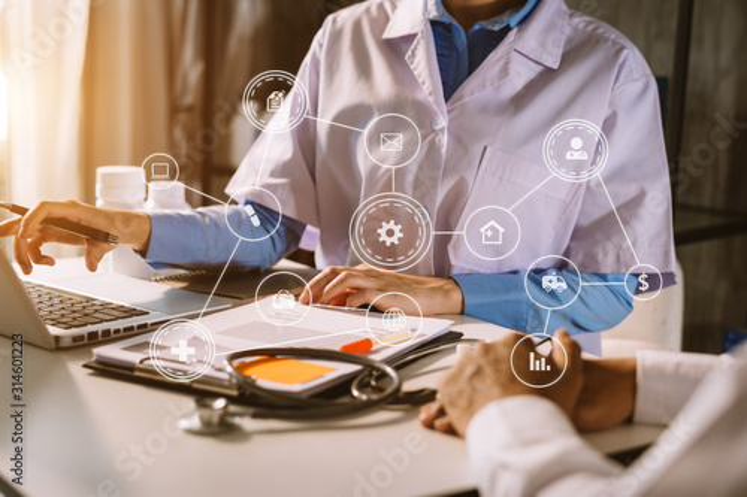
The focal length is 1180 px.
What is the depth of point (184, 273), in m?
1.624
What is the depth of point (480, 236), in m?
1.592
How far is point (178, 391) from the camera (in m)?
1.108
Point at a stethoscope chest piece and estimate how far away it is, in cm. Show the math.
Position in the image: (209, 417)
Endpoints: (177, 420), (239, 417)
Size in pixels = sqrt((239 - 177)^2 + (420 - 417)^2) = 62 px
Actual size: about 5.5 cm
Distance from the camera = focal length * actual size / size in pixels = 1180 * 5.5 / 62 = 104.7 cm
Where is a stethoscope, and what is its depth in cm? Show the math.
Position in the image: (311, 408)
Endpoints: (177, 423), (475, 342)
Size in pixels = sqrt((475 - 177)^2 + (423 - 342)^2) = 309 px
Actual size: about 27.8 cm
Distance from the camera = focal length * actual size / size in pixels = 1180 * 27.8 / 309 = 106.2 cm
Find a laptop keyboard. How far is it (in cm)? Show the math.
Position in the image: (76, 308)
Endpoints: (32, 299), (147, 314)
Size in pixels = sqrt((147 - 32)^2 + (314 - 299)^2) = 116 px
Actual size: about 13.1 cm
Distance from the camera = focal length * actual size / size in pixels = 1180 * 13.1 / 116 = 133.3 cm
